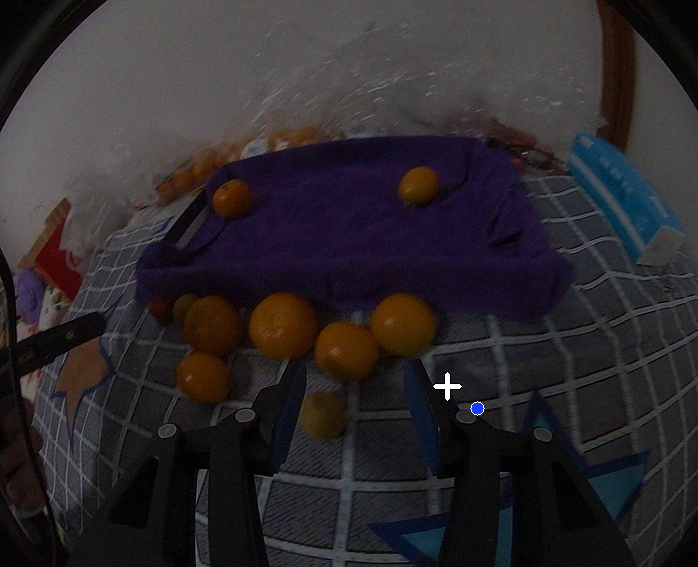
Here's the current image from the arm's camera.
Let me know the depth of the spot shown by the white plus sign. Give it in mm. About 132 mm
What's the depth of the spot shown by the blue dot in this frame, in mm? About 120 mm
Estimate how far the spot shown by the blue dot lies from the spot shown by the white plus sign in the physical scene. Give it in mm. About 21 mm
